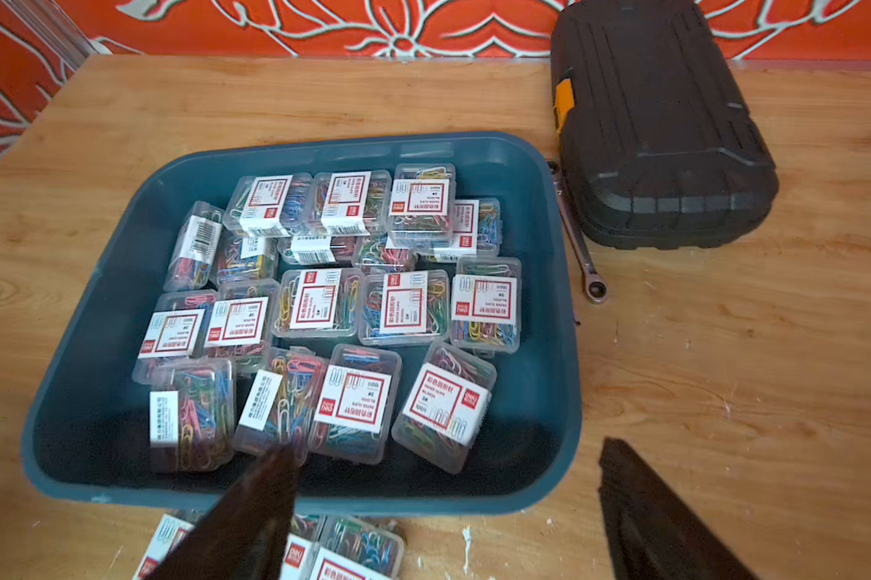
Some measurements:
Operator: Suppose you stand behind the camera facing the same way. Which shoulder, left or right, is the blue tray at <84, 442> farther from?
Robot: right
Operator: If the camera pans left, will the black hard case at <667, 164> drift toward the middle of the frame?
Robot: no
